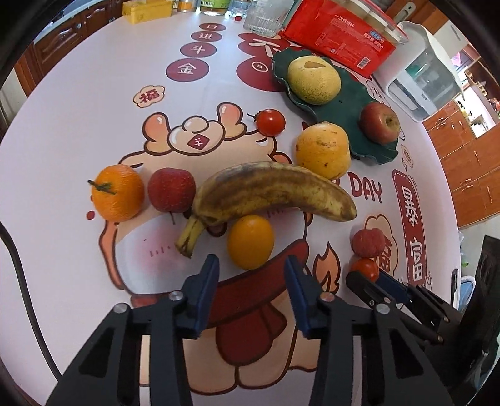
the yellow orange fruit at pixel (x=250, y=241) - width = 31 mm
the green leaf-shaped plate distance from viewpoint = 239 mm
